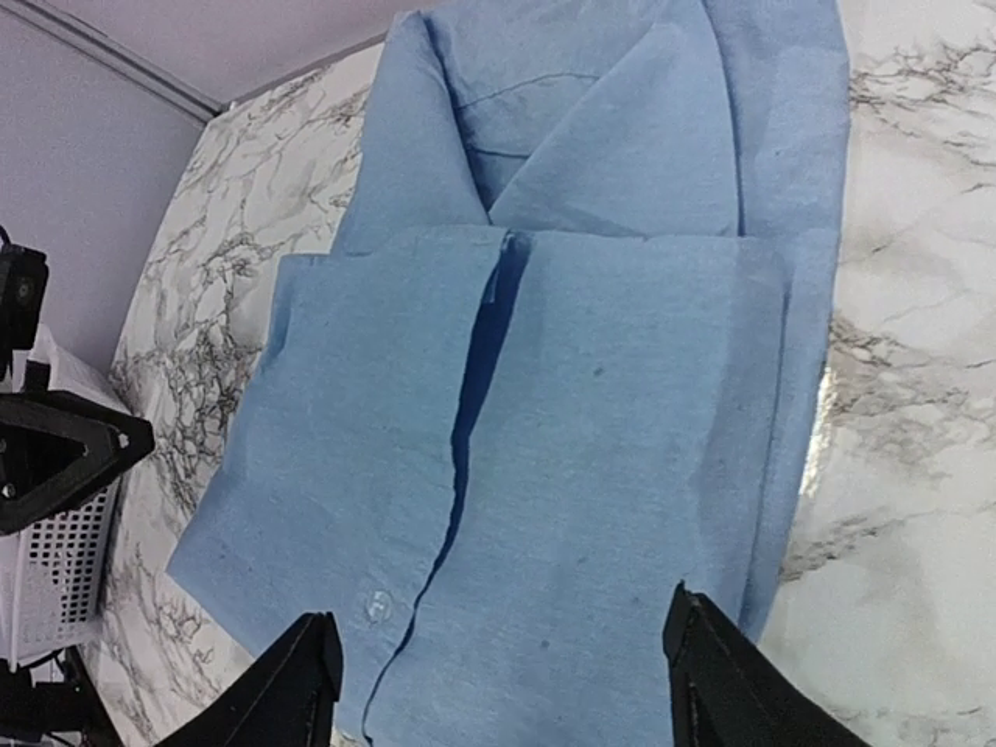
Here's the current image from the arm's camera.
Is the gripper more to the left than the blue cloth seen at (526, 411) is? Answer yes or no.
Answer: yes
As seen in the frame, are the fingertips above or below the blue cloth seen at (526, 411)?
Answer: below
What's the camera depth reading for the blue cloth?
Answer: 18.6cm
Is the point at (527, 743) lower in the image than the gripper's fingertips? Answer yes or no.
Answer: yes
